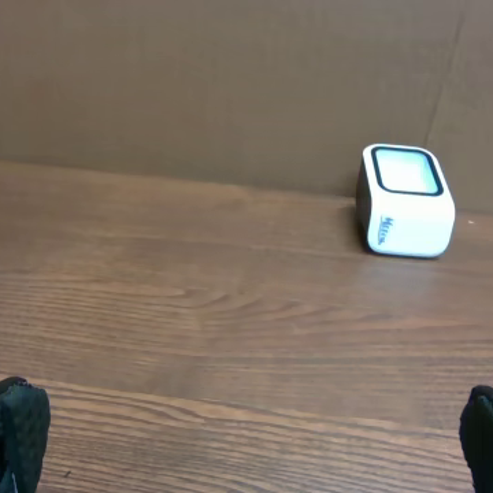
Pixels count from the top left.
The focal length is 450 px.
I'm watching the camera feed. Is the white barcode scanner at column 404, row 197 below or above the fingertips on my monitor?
above
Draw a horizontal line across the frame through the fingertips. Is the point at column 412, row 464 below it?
yes
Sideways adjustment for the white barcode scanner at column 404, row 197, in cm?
right 16.2 centimeters
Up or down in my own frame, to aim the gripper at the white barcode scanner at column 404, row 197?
down
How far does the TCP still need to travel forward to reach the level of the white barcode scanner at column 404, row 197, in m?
0.372 meters
